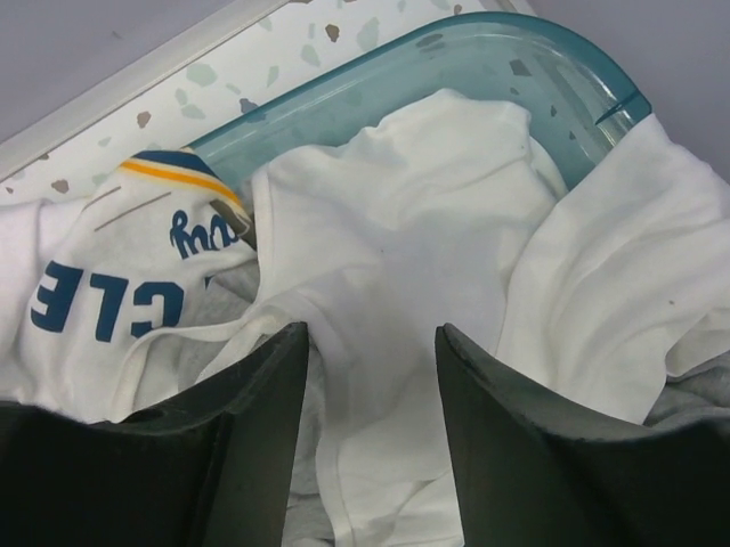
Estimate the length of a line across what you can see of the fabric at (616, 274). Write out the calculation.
Physical size ≈ 9.8 cm
Opposite edges: (551, 214), (709, 359)
Size in pixels = √((709 − 551)² + (359 − 214)²) = 214 px
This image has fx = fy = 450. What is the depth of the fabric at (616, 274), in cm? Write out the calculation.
Distance = focal length × physical size ÷ size in pixels = 450 × 9.8 ÷ 214 = 20.6 cm
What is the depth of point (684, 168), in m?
0.199
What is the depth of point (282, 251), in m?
0.191
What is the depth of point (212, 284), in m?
0.187
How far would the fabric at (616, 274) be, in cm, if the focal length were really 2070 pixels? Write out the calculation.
Distance = focal length × physical size ÷ size in pixels = 2070 × 9.8 ÷ 214 = 94.8 cm
